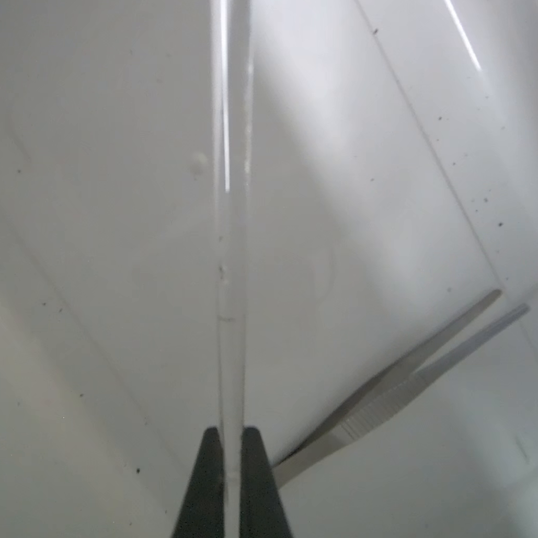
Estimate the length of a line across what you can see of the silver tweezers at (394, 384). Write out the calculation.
True size ≈ 1.6 cm
Opposite edges: (383, 369), (408, 403)
Apparent size = √((408 − 383)² + (403 − 369)²) = 42 px
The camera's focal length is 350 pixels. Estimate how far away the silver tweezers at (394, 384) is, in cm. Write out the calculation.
Depth = focal length × true size / apparent size = 350 × 1.6 / 42 = 13.3 cm
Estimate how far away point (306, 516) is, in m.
0.147
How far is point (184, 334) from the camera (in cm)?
13.4
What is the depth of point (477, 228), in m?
0.119
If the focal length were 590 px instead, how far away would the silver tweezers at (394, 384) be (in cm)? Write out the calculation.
Depth = focal length × true size / apparent size = 590 × 1.6 / 42 = 22.5 cm
